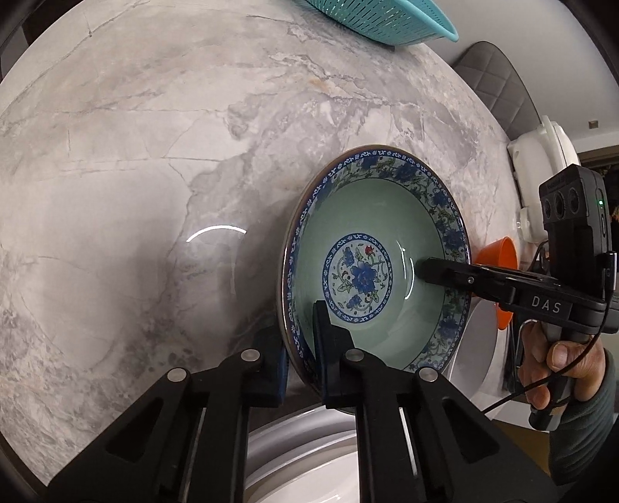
I'd like the distance from the camera to the point at column 187, row 222. Use a full sentence.
Answer:
From where the picture was taken, the point at column 187, row 222 is about 141 mm away.
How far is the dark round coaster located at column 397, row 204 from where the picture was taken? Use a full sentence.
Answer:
I can't see the dark round coaster here.
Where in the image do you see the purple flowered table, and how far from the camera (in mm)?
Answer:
I don't see the purple flowered table anywhere in the frame.
What is the depth value of the point at column 485, row 344? Use a full sentence.
Answer:
The point at column 485, row 344 lies at roughly 212 mm from the camera.
Locate the blue-and-green patterned bowl and estimate the distance from the camera (mm).
Answer:
column 371, row 266, 161 mm
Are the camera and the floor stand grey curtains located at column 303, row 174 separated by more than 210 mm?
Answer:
The camera can't see the floor stand grey curtains from here.
Point to the marble table.
Answer:
column 154, row 154
